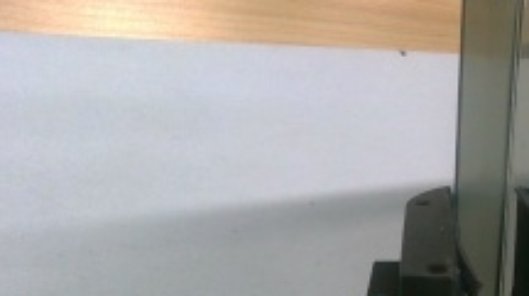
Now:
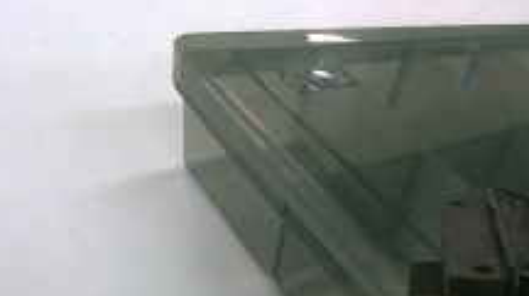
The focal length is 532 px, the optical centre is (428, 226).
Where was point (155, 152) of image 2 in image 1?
out of view
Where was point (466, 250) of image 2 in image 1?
on the gripper
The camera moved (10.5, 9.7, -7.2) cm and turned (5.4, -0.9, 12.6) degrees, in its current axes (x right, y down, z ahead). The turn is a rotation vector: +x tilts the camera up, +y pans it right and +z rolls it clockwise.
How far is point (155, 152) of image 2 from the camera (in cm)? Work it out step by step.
Same point in image 1: out of view, so can't triangulate
Depth by eye: about 18.9 cm
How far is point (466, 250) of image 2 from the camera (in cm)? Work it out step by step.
Same point in image 1: it moves with the camera, so can't triangulate
Depth by eye: about 9.1 cm
